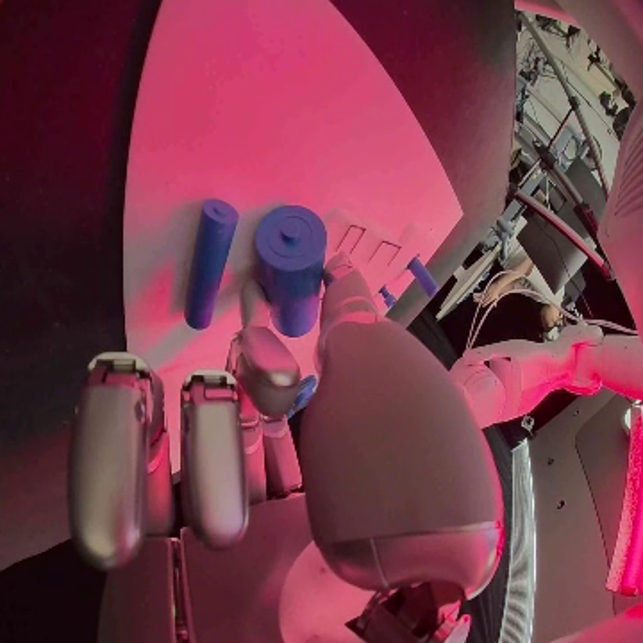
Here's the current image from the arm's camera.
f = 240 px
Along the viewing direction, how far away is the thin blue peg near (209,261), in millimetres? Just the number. 85
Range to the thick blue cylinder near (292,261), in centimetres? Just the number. 10.5
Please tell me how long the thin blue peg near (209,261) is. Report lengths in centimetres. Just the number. 4.8
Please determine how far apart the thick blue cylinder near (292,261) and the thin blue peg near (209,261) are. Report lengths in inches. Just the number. 1.5
